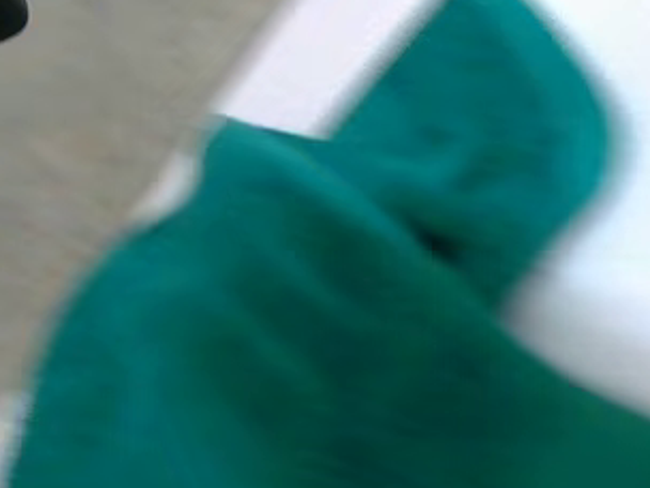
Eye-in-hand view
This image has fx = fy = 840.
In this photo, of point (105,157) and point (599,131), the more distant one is point (105,157).
